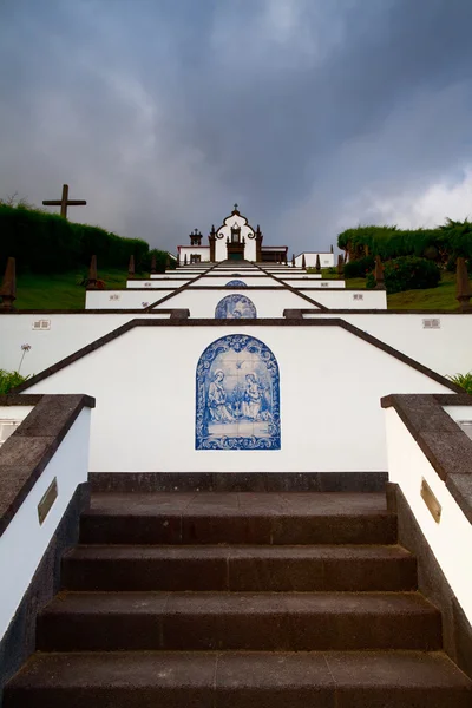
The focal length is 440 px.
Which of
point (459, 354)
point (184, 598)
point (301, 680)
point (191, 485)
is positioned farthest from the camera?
point (459, 354)

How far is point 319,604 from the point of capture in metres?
3.04

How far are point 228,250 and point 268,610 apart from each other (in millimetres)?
41933

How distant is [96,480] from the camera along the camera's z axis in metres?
5.90

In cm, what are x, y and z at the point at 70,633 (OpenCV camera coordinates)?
(-110, 185, 289)

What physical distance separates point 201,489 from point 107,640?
300cm

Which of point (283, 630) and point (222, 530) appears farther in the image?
point (222, 530)

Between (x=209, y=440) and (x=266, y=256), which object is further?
(x=266, y=256)

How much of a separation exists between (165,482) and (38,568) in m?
2.97

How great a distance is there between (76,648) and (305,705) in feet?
4.94

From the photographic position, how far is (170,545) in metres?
3.69

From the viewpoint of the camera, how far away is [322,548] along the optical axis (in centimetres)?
359

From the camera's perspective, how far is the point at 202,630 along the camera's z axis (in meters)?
2.88

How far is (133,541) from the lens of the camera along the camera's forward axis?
374 cm

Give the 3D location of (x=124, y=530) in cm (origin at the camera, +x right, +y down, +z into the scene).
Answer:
(-96, 152, 376)

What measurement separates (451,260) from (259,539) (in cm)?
2559

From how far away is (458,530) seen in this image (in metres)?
2.76

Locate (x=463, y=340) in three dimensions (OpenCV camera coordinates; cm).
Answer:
(568, -34, 1092)

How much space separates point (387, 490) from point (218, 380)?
286 centimetres

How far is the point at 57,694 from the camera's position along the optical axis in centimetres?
247

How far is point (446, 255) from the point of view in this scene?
87.6 feet

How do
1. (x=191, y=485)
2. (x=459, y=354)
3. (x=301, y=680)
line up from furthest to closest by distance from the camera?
1. (x=459, y=354)
2. (x=191, y=485)
3. (x=301, y=680)

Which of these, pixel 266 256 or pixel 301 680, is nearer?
pixel 301 680
